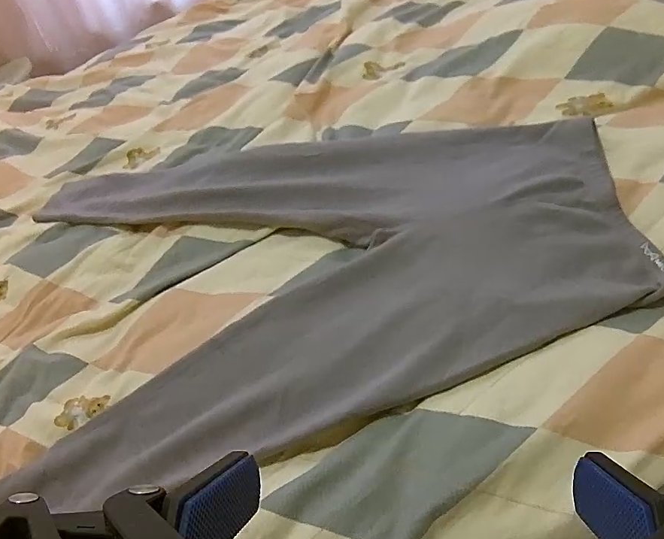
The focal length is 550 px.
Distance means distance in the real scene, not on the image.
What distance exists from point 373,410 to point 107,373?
33.0cm

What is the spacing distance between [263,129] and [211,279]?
29.7 cm

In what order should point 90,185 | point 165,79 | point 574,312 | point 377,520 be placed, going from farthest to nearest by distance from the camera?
point 165,79, point 90,185, point 574,312, point 377,520

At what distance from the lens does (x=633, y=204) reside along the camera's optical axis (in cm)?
57.2

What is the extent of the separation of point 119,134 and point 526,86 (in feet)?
2.409

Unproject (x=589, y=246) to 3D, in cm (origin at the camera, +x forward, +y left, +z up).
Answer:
(53.4, -26.3, 2.8)

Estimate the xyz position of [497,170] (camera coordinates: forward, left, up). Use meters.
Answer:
(0.656, -0.199, 0.124)

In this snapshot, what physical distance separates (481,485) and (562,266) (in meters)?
0.242

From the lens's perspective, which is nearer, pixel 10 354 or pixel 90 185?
pixel 10 354

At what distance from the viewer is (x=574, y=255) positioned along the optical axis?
529mm

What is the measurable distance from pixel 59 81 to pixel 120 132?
0.502m

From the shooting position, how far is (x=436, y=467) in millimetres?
414

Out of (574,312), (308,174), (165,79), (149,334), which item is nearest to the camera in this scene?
(574,312)

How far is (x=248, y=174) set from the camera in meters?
0.765

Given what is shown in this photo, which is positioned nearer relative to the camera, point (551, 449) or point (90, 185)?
point (551, 449)

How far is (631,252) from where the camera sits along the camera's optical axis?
1.693ft

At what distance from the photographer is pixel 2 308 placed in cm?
74.5

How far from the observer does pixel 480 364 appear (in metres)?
0.467

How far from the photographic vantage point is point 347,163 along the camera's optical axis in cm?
73.7

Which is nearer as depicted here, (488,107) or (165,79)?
(488,107)

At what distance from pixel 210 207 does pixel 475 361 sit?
0.428 metres

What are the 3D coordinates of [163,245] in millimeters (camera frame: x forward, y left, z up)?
(742, 231, 36)

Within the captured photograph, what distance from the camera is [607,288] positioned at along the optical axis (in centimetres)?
48.7
